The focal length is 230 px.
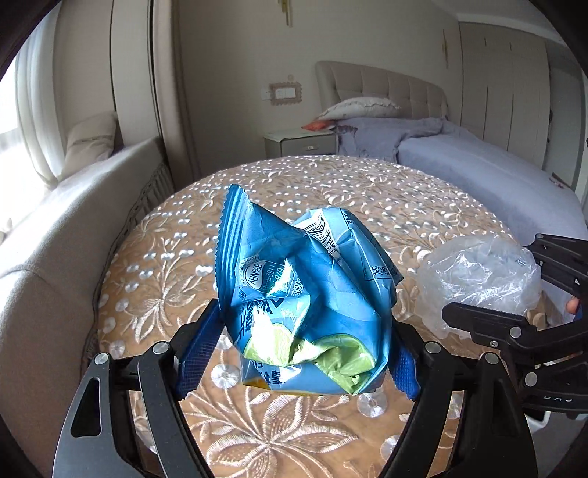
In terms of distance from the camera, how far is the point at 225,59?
3.864 feet

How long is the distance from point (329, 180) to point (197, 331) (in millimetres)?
457

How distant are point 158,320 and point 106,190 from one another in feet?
1.203

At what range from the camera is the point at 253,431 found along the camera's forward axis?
12.5 cm

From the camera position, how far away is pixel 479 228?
1.020 feet

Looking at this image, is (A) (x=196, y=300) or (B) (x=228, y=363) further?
(A) (x=196, y=300)

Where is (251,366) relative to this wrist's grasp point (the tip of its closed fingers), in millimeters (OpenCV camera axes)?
(-18, 16, -46)

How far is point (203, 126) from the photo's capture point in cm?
141.2

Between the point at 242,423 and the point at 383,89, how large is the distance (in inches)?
94.80

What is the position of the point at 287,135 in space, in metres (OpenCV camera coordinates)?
(-0.060, -0.810, 1.516)

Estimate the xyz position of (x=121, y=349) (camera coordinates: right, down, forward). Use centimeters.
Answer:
(-18.9, 11.3, 17.3)

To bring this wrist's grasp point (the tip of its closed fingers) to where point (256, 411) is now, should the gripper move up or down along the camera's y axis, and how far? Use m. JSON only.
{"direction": "down", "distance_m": 0.093}

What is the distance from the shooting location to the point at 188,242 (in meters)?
0.326

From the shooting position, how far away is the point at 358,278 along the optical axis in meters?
0.079

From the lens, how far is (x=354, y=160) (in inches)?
24.00

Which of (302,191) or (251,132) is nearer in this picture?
(302,191)

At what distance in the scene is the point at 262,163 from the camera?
24.16 inches

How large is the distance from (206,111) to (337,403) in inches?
70.07

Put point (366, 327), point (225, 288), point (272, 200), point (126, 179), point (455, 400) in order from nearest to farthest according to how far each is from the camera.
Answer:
point (366, 327)
point (225, 288)
point (455, 400)
point (272, 200)
point (126, 179)

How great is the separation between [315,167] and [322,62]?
1.579 metres

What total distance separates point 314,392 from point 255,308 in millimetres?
41

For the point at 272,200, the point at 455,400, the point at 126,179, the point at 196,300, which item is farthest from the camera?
the point at 126,179

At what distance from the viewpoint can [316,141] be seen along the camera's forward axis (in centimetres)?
152.1

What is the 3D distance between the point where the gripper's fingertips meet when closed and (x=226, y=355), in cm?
10.2

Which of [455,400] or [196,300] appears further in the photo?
[196,300]

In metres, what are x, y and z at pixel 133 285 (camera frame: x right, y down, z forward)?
(-0.223, 0.054, 0.252)

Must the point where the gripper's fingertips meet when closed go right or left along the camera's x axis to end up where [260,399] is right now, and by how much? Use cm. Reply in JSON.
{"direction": "left", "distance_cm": 2.8}
